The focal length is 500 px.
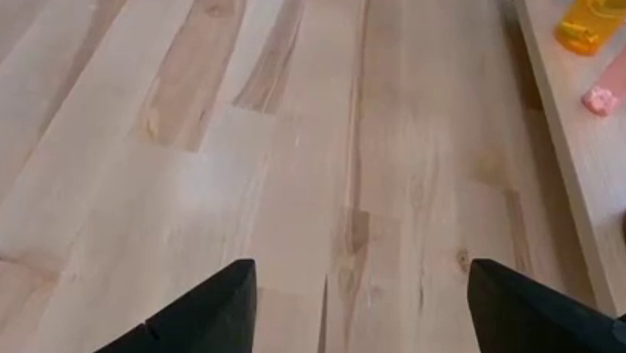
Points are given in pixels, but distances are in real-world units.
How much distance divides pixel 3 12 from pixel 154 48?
0.336 feet

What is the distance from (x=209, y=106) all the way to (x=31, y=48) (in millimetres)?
122

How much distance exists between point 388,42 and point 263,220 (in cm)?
21.7

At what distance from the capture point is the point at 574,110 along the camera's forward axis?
34.5 cm

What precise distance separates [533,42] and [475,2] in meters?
0.13

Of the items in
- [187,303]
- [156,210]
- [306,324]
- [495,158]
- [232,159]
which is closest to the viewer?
[187,303]

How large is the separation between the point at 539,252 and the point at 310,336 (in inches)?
6.55

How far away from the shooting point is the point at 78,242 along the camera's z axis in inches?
10.14

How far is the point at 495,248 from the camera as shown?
0.31m

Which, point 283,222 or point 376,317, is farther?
point 283,222

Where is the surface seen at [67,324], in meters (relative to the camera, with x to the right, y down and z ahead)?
(-0.113, 0.069, 0.230)

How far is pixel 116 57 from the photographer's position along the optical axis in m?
0.35

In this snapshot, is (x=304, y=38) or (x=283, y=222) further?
(x=304, y=38)

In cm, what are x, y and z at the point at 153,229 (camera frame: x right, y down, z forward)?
(-8.6, 2.9, 27.1)

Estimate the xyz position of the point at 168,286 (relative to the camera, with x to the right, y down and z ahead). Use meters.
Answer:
(-0.073, 0.056, 0.252)

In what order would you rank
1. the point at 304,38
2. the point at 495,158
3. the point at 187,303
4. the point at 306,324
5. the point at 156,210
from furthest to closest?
1. the point at 304,38
2. the point at 495,158
3. the point at 156,210
4. the point at 306,324
5. the point at 187,303

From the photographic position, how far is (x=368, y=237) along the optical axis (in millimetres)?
297

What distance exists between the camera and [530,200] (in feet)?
1.13

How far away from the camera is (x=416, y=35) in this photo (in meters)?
0.44

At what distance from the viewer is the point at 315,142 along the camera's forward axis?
337mm

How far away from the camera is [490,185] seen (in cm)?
34.6

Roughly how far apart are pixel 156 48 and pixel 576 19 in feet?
1.04
